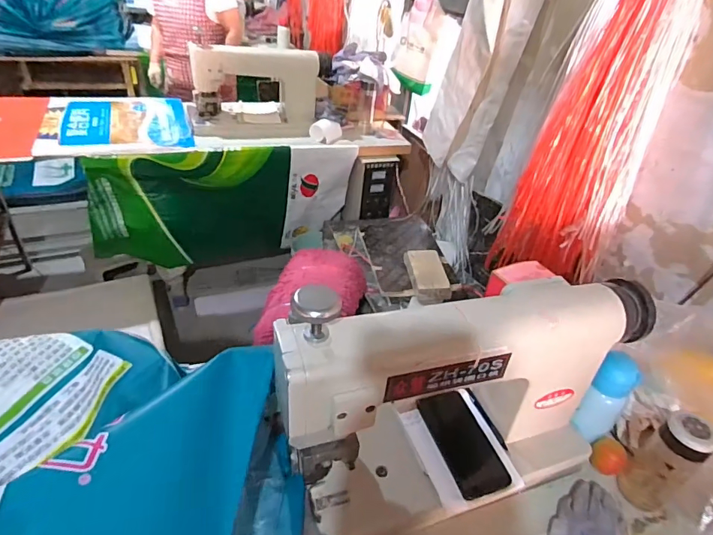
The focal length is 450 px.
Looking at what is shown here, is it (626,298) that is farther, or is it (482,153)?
(482,153)

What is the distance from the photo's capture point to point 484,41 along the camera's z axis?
4.536 ft

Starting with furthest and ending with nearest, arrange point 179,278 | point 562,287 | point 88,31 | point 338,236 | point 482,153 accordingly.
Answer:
point 88,31 → point 179,278 → point 338,236 → point 482,153 → point 562,287

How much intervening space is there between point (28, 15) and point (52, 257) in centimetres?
114.8

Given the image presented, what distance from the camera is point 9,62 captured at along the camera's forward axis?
7.417ft

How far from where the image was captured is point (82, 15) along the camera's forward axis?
224.8 centimetres

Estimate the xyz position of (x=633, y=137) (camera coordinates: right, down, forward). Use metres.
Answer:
(0.591, -0.275, 0.938)

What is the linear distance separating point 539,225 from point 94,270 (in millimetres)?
1721

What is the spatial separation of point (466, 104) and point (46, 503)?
147.9 centimetres

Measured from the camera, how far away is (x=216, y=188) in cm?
166.5

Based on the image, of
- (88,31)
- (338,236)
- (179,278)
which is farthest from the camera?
(88,31)

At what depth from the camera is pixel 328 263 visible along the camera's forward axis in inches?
52.49

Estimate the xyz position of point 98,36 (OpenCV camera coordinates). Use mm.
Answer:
(-1267, -1137, 2336)

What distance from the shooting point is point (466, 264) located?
1613 mm

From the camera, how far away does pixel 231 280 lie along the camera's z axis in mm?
2236

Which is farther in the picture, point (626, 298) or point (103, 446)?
point (626, 298)

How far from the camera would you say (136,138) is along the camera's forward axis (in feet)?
5.012

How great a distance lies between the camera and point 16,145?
1370 mm

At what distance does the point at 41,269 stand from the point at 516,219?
1928mm

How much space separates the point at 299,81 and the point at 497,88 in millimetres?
745

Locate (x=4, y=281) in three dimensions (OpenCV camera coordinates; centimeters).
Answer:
(-146.6, 6.1, 194.4)

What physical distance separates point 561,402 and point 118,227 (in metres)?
1.608

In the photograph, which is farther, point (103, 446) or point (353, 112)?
point (353, 112)
